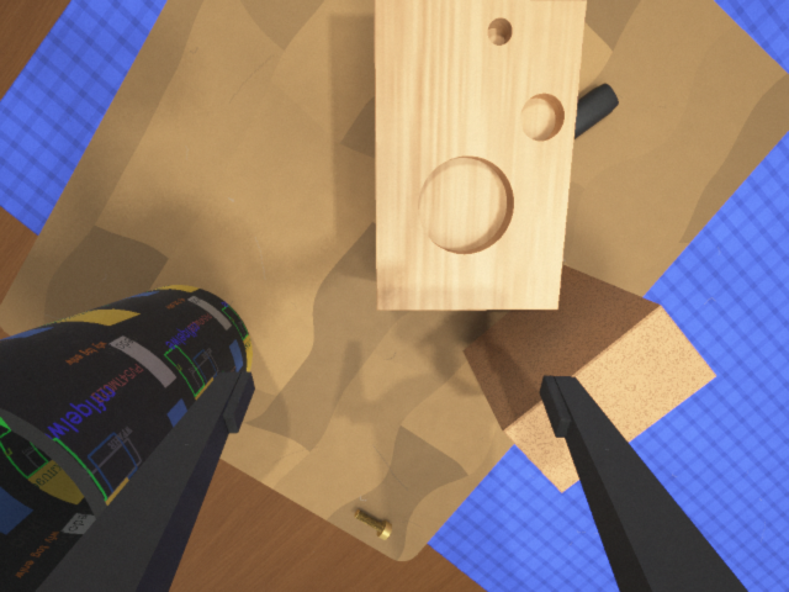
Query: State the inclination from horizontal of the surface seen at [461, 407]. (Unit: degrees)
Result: 0
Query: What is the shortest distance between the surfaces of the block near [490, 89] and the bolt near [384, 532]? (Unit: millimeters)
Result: 161
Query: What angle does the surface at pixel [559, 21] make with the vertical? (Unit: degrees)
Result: 90
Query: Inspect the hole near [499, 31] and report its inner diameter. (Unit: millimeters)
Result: 10
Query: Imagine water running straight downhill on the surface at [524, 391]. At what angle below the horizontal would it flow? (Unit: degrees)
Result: 90
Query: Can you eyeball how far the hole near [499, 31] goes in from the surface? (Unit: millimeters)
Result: 12
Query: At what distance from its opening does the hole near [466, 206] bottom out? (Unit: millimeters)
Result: 12
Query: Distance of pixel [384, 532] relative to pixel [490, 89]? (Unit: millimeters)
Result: 280
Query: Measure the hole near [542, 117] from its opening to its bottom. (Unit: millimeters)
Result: 10
